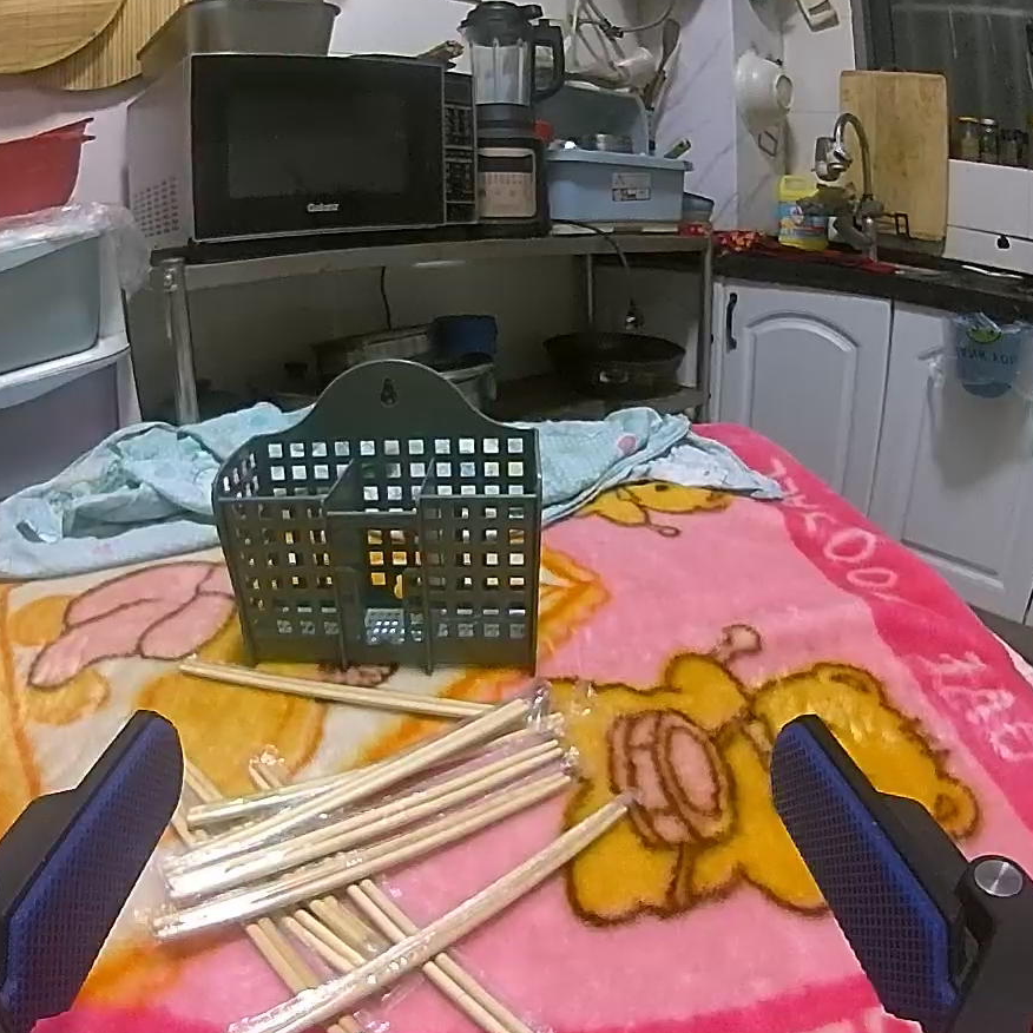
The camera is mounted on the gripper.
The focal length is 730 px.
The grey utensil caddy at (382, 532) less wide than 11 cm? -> no
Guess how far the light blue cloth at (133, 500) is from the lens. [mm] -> 583 mm
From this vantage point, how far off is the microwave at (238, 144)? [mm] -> 802 mm
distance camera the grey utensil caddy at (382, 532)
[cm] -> 38.6 cm
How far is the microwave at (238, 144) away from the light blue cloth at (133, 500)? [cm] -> 51.3 cm
